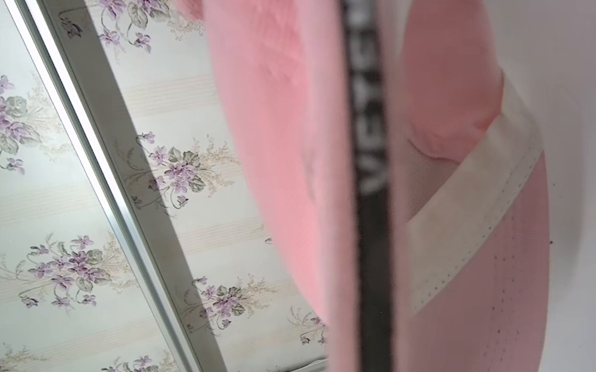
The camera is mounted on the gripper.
**Question:** By what amount is the point at (x=18, y=329) deeper than the point at (x=68, y=3)? Roughly is fine. Spell it out.
**Answer:** four inches

**Question:** What depth would a depth sensor at the camera report for the point at (x=115, y=89)? Roughly is fine. Spell it out.
**Answer:** twenty-one inches

**Question:** Distance between the point at (x=205, y=236) and the point at (x=18, y=329) please
Roughly is fine. Spell it out.
**Answer:** twelve inches

**Question:** distance camera the point at (x=50, y=307)
Roughly is fine. Spell it out.
**Answer:** twenty-four inches

**Question:** If I'm looking through this camera, how far away is the point at (x=227, y=186)? Roughly is fine. Spell it out.
**Answer:** twenty-three inches

